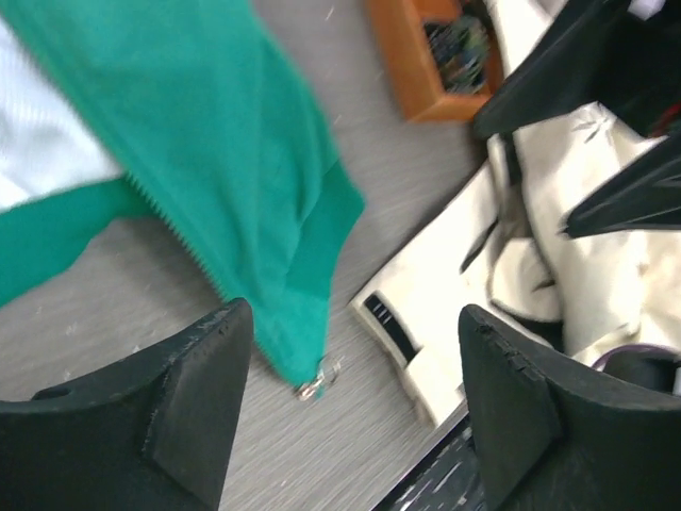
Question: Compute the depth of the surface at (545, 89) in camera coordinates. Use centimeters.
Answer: 22.1

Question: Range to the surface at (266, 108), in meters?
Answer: 0.301

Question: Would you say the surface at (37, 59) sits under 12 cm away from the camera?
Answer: no

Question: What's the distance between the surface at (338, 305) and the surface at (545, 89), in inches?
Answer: 8.1

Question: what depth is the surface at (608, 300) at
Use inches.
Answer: 17.5

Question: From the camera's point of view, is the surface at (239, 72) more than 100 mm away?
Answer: yes

